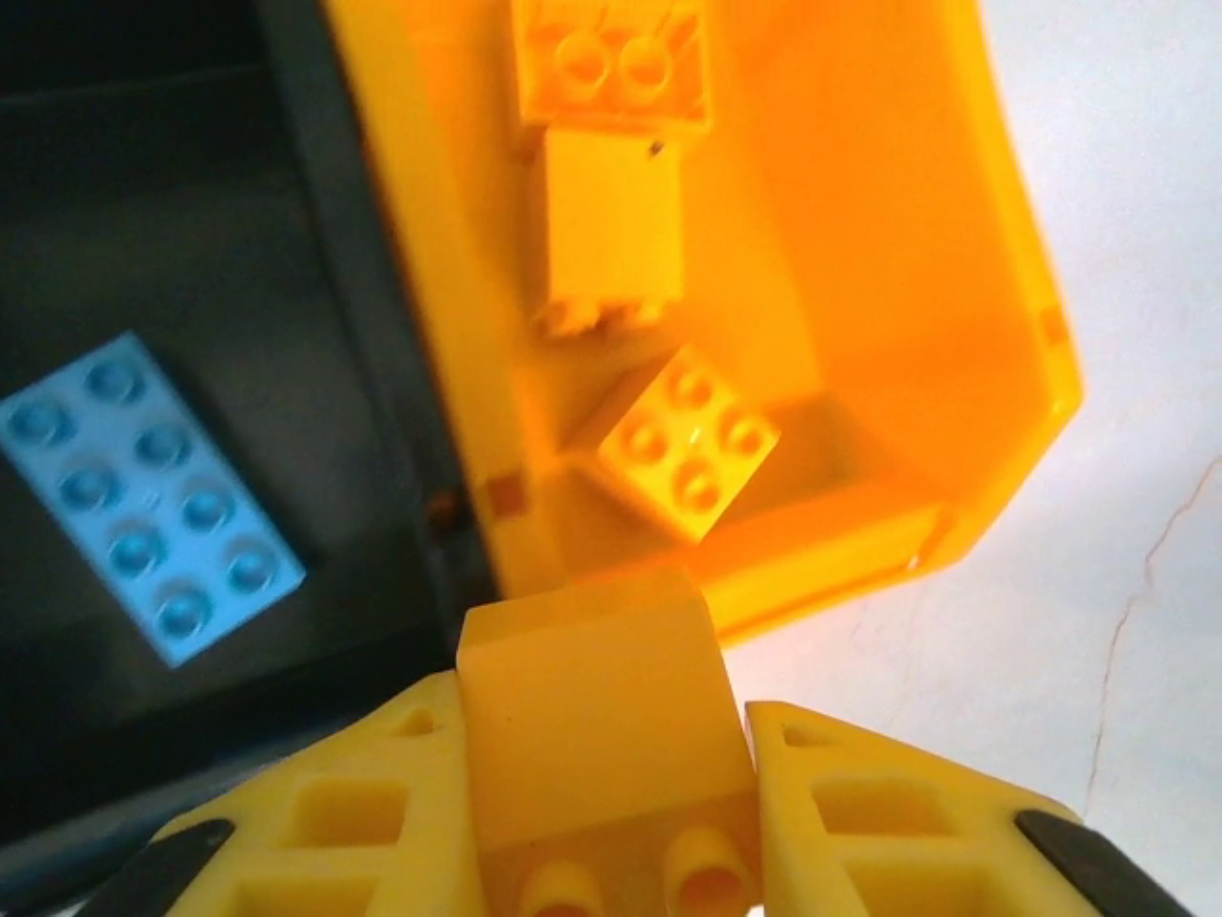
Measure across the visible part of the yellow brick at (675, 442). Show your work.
Physical span ≈ 3.5 cm
Opposite edges: (626, 501), (726, 383)
Apparent span = sqrt((726 - 626)^2 + (501 - 383)^2) = 155 px
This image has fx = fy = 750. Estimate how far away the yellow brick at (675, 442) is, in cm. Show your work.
Depth = focal length * physical span / apparent span = 750 * 3.5 / 155 = 16.9 cm
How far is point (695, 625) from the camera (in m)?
0.088
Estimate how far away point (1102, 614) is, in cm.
24.7
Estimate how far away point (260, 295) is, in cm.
18.0
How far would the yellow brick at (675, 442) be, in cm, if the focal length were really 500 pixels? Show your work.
Depth = focal length * physical span / apparent span = 500 * 3.5 / 155 = 11.3 cm
